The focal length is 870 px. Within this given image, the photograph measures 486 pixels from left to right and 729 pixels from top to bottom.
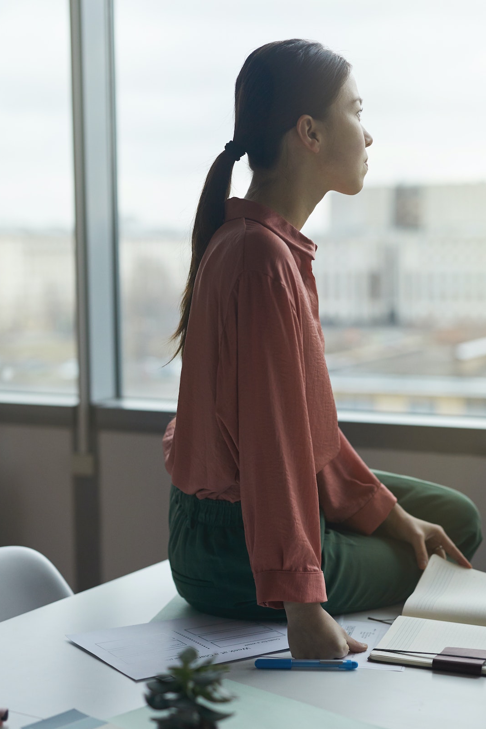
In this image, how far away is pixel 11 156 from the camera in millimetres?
2863

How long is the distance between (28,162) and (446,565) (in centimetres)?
200

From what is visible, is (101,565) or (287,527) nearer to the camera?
(287,527)

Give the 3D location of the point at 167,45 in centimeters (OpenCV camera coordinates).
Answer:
(-23, -96, 260)

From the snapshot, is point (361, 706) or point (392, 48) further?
point (392, 48)

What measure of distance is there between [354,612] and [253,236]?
0.61m

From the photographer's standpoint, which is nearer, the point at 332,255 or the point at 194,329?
the point at 194,329

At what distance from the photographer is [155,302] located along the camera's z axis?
272 cm

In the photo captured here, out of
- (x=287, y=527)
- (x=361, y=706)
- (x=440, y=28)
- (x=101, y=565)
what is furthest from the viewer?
(x=101, y=565)

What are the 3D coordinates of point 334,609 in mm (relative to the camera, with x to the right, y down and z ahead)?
(140, 375, 1335)

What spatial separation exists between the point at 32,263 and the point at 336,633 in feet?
6.63

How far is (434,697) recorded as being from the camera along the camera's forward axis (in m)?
1.00

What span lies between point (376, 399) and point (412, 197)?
22.1 inches

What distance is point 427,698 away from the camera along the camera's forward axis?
100 centimetres

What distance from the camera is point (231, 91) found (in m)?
2.54

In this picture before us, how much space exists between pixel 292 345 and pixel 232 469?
0.21 m

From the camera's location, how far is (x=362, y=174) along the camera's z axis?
145 cm

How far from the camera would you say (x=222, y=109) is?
8.46 ft

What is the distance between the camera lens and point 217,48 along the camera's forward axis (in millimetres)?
2543

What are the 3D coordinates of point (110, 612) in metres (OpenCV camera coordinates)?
(-0.21, 0.38, 1.36)

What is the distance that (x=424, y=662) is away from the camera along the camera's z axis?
1097 mm

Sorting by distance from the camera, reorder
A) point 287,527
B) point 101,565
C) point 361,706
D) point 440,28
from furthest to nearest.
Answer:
point 101,565 → point 440,28 → point 287,527 → point 361,706

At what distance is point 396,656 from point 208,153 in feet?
6.00
